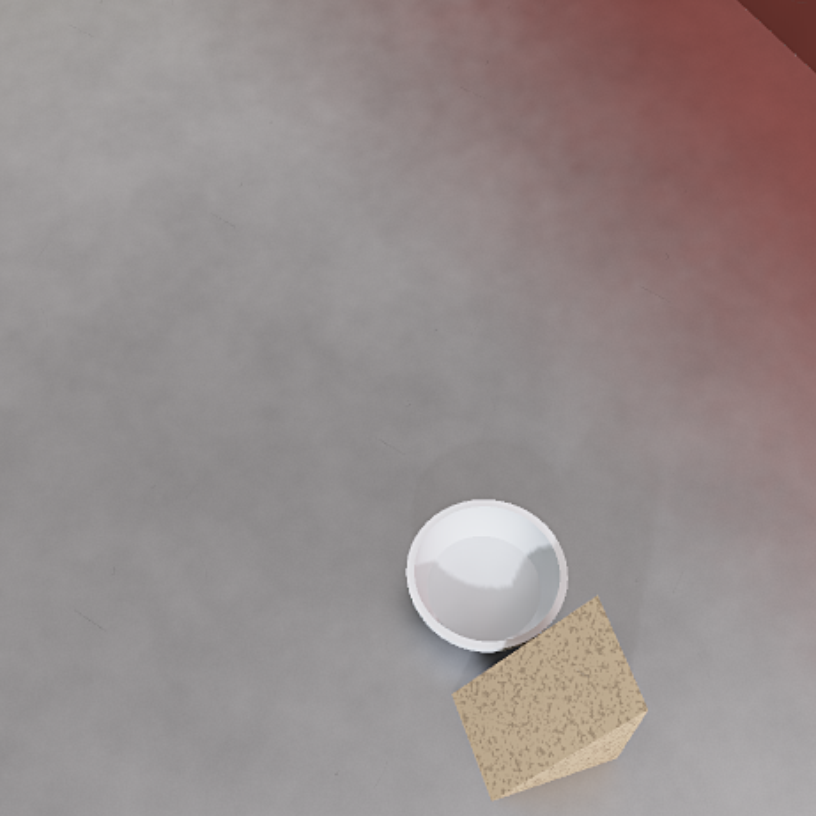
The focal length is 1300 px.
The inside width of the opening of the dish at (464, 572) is 3 inches.
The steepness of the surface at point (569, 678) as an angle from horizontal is 51°.
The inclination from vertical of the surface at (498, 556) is 90°.
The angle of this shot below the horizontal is 60°.
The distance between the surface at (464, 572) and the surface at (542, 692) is 4 inches.
